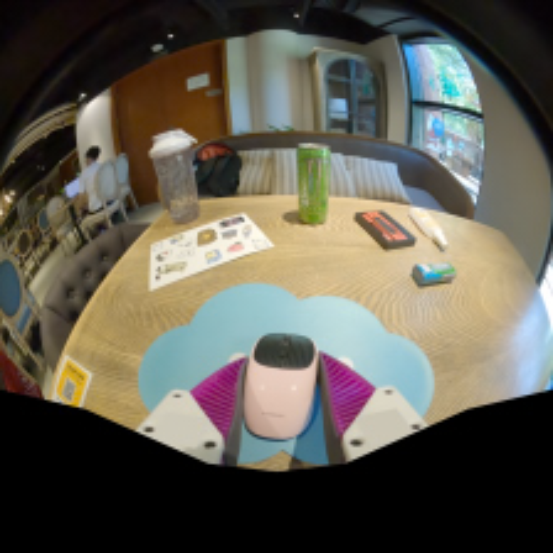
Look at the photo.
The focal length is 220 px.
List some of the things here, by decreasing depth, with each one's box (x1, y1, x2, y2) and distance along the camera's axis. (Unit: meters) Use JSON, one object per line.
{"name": "white chair", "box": [116, 153, 138, 210], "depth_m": 2.178}
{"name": "white chair", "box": [81, 160, 128, 239], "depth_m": 1.684}
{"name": "striped cushion", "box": [237, 148, 274, 195], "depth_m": 1.181}
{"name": "black backpack", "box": [195, 143, 242, 198], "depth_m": 1.147}
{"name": "striped cushion", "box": [272, 148, 299, 195], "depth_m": 1.113}
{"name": "striped cushion", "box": [328, 153, 358, 198], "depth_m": 1.029}
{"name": "striped cushion", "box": [346, 156, 410, 205], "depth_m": 1.017}
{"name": "white correction pen", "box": [410, 207, 447, 252], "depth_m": 0.392}
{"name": "white sticker sheet", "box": [151, 212, 274, 291], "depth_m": 0.352}
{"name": "black and red box", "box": [356, 210, 415, 249], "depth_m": 0.348}
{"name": "clear plastic bottle", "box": [148, 128, 200, 225], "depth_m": 0.331}
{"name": "green drink can", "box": [296, 143, 331, 225], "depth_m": 0.319}
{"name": "blue green small packet", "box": [412, 262, 457, 286], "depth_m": 0.255}
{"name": "blue cloud-shaped placemat", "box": [138, 284, 434, 464], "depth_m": 0.249}

